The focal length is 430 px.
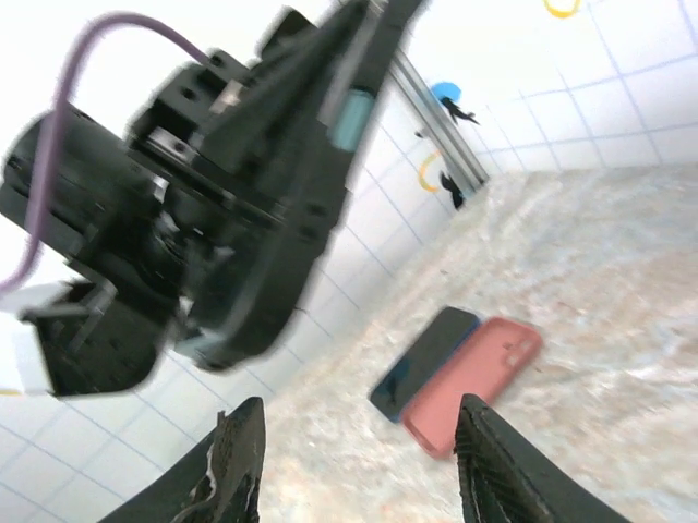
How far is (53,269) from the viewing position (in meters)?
0.599

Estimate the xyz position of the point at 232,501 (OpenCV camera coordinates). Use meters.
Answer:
(-0.022, 0.043, 0.076)

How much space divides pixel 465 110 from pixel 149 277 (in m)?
0.593

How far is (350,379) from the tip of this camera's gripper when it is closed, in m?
0.482

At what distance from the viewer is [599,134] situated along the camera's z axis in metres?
0.524

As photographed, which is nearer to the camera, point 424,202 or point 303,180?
point 303,180

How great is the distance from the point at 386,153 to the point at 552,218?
320mm

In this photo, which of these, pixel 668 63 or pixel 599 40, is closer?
pixel 668 63

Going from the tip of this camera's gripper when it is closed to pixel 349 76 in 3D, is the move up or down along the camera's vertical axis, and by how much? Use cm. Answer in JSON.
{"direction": "up", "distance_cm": 7.7}

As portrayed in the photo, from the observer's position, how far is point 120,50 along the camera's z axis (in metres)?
0.595

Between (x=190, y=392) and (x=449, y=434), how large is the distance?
477 mm

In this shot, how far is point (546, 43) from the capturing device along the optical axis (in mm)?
485

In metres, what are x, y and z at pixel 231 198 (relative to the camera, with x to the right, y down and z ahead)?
(-0.053, -0.027, 0.185)

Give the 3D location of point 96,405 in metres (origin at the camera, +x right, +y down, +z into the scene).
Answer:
(-0.395, 0.222, 0.651)

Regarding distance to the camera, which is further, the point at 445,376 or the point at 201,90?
the point at 445,376

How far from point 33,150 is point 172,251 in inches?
3.33

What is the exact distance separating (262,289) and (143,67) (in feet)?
2.189

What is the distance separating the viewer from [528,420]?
34.2 cm

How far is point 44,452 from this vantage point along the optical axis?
636 mm

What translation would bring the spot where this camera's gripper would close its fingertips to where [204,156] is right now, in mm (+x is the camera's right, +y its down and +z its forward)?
(-61, -77, 74)

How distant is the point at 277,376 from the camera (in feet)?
2.428

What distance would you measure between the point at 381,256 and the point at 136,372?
0.556 m

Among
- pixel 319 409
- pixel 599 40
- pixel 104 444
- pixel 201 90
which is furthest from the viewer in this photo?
pixel 104 444

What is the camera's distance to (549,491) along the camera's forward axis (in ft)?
0.185

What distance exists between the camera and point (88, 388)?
0.247m

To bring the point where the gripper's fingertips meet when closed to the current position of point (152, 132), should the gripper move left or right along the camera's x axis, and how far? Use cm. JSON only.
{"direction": "left", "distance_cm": 8.7}

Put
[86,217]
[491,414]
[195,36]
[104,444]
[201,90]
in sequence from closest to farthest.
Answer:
[491,414], [201,90], [86,217], [195,36], [104,444]
